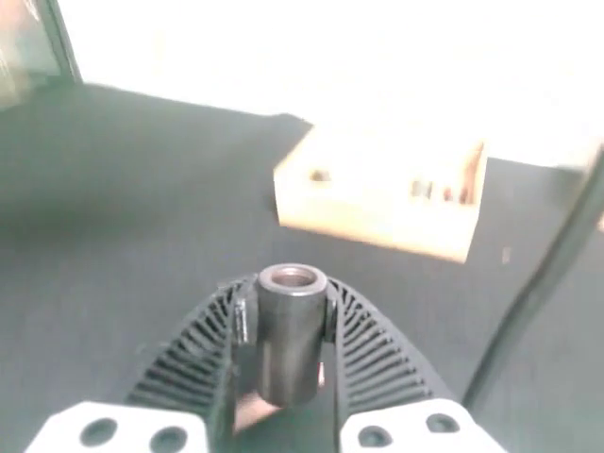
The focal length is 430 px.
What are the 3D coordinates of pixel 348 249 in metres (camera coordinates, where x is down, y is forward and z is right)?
(0.024, 0.343, 0.042)

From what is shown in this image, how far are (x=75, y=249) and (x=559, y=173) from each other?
0.451m

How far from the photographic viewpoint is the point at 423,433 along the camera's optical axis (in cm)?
7.4

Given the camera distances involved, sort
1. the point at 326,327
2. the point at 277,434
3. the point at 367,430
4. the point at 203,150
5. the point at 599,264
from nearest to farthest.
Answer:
1. the point at 367,430
2. the point at 326,327
3. the point at 277,434
4. the point at 599,264
5. the point at 203,150

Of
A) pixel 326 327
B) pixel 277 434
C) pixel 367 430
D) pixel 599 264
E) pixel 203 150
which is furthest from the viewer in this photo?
pixel 203 150

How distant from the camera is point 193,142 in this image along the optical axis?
1.722 feet

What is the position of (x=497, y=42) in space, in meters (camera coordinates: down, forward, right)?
(-0.160, 0.389, 0.182)

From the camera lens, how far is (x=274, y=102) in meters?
0.522

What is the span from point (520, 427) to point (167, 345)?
0.217 meters

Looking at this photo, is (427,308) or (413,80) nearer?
(427,308)

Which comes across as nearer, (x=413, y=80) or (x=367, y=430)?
(x=367, y=430)

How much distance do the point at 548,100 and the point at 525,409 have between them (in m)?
0.285

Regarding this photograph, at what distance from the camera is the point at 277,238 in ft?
1.176

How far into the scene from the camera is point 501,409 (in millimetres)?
238

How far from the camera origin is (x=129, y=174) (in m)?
0.464

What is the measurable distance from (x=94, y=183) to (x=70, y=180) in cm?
3.1

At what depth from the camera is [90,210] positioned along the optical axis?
0.411m

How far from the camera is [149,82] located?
0.593m

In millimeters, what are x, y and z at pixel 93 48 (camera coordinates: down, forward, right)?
(-242, 609, -286)

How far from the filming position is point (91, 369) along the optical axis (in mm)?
269

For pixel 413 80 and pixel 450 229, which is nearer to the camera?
pixel 450 229

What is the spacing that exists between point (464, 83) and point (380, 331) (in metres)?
0.380

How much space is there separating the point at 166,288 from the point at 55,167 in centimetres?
27.1
